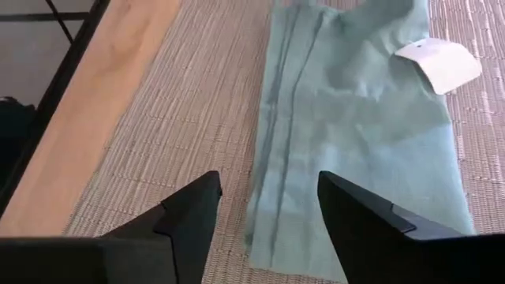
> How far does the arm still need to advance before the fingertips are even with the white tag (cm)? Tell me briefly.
Still 8.6 cm.
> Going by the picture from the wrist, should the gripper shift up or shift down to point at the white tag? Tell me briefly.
Up, in its own frame.
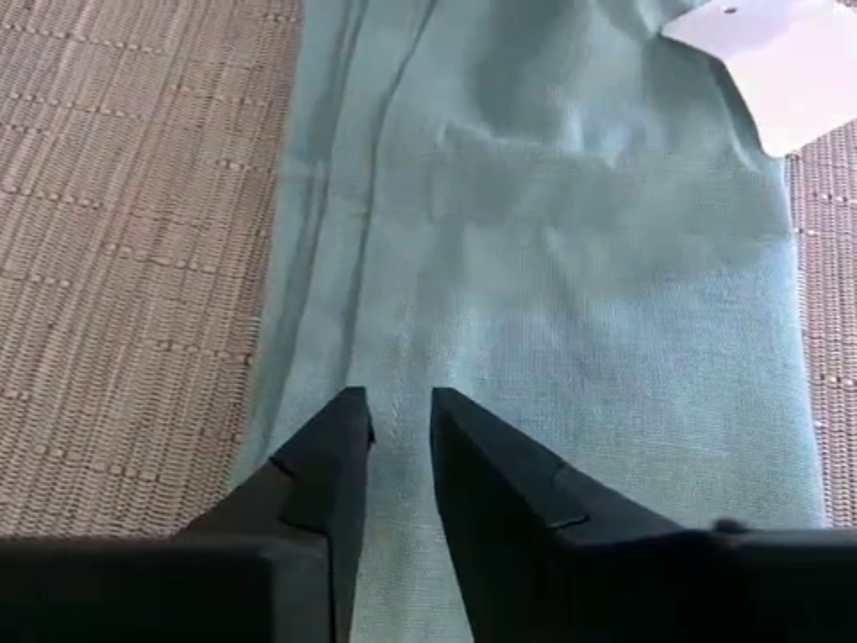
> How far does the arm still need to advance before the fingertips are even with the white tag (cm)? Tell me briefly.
Still 6.6 cm.
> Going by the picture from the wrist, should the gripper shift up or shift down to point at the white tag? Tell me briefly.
Up, in its own frame.
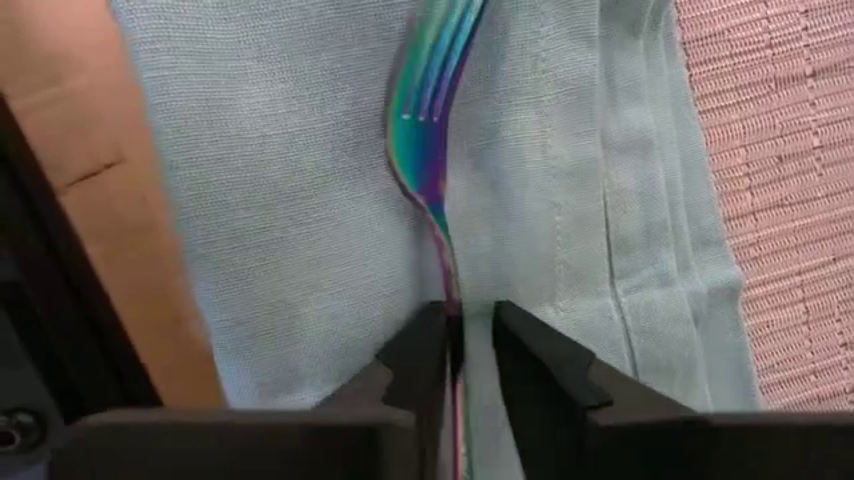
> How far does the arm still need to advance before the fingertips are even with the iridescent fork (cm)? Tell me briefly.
Still 1.3 cm.
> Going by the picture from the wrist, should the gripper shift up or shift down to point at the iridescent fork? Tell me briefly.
Up, in its own frame.
